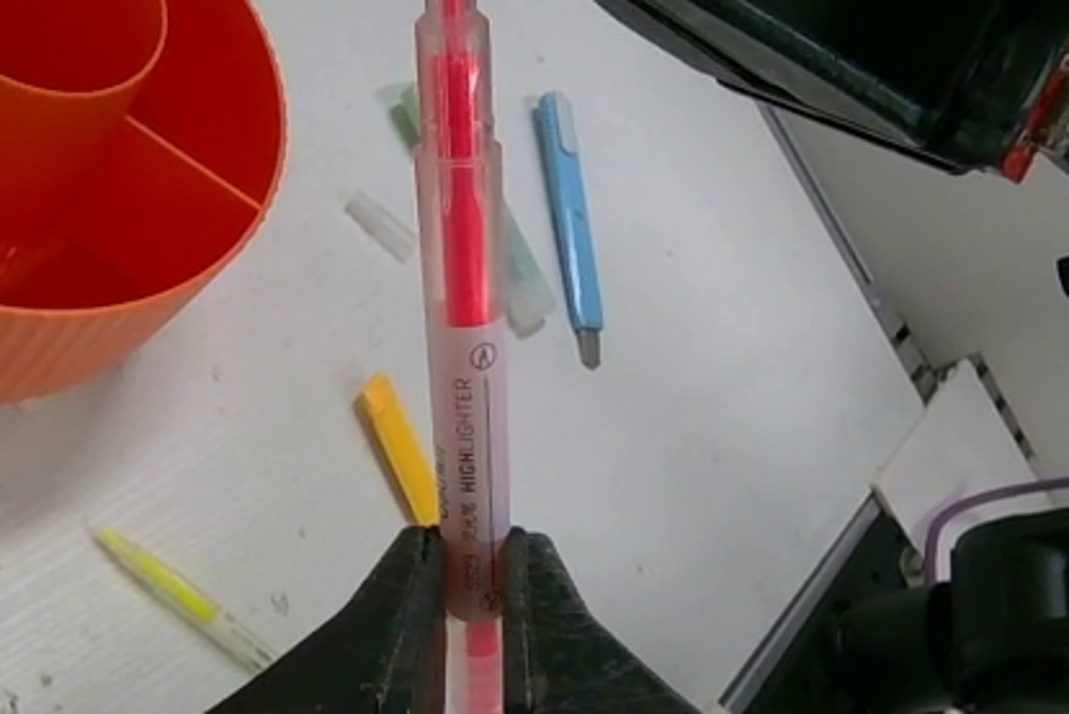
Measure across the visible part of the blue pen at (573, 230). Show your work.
Real size ≈ 14.2 cm
Opposite edges: (550, 93), (596, 368)
Apparent size = √((596 − 550)² + (368 − 93)²) = 279 px
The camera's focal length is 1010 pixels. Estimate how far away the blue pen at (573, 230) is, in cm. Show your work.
Distance from the camera = focal length × real size / apparent size = 1010 × 14.2 / 279 = 51.4 cm
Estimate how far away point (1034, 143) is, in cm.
13.2
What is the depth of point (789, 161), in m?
0.668
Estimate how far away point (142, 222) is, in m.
0.291
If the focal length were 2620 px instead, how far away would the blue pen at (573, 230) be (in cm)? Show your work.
Distance from the camera = focal length × real size / apparent size = 2620 × 14.2 / 279 = 133.3 cm
